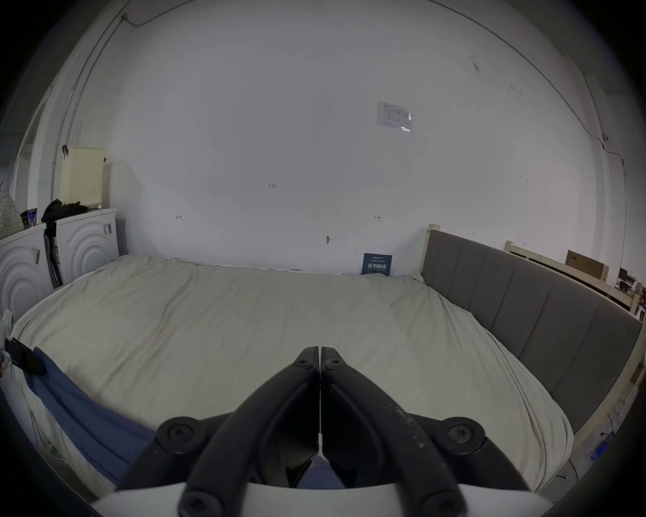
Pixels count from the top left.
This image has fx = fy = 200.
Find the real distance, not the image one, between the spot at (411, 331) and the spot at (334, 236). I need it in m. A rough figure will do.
approx 0.71 meters
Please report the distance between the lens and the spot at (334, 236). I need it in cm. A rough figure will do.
Estimated at 115 centimeters.
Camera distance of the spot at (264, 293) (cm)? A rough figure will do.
79 centimeters.
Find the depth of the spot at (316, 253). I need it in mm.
Maybe 1171 millimeters.
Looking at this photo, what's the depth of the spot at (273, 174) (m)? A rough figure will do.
1.05 meters from the camera.
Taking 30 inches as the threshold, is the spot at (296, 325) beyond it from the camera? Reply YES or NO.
NO.
